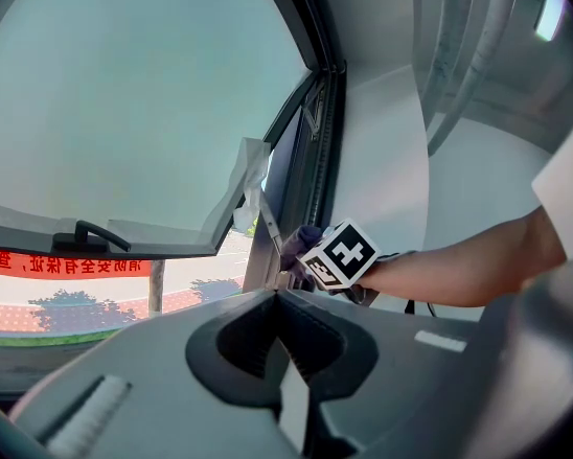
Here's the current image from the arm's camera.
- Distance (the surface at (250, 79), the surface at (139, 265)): 151.3 in.
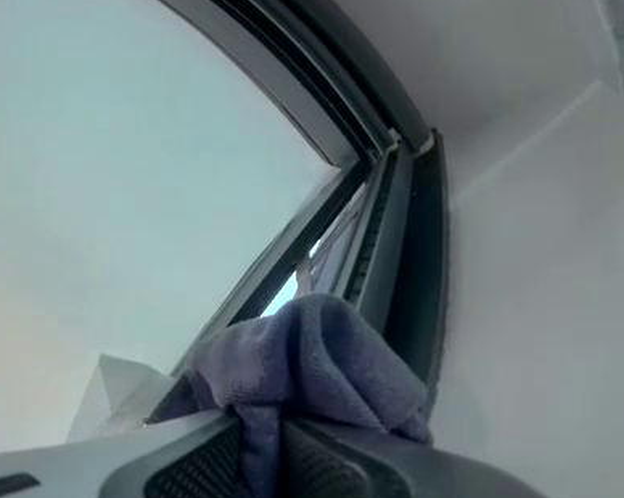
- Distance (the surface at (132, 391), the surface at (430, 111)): 20.9 in.
